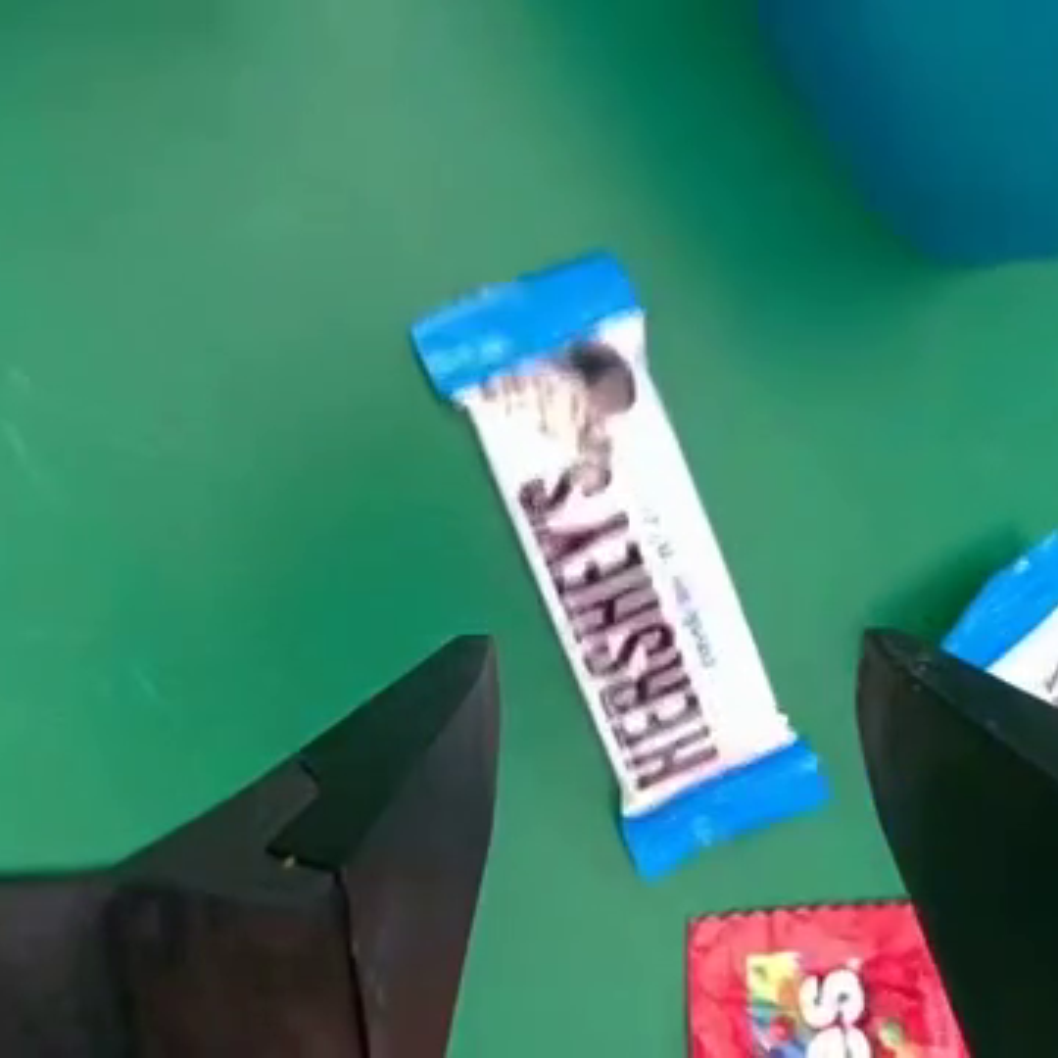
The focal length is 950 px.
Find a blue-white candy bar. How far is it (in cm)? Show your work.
Location: (627, 636)
Edges: (508, 282), (742, 831)
Apparent span = √((742 − 508)² + (831 − 282)²) = 597 px
Real span ≈ 9.4 cm
Distance from the camera = focal length × real span ÷ apparent span = 950 × 9.4 ÷ 597 = 15.0 cm
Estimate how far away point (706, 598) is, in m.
0.147
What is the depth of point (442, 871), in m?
0.082
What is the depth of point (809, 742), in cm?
15.9
